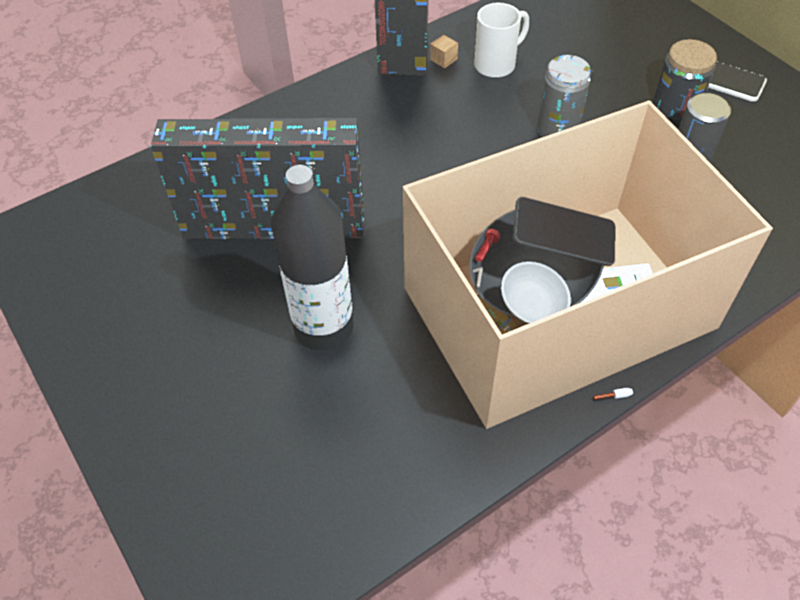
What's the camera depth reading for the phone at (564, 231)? 41 inches
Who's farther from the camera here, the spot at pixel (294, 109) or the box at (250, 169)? the spot at pixel (294, 109)
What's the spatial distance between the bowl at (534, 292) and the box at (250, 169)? 17 inches
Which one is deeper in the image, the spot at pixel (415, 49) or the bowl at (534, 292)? the spot at pixel (415, 49)
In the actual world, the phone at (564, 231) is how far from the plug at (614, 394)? 9 inches
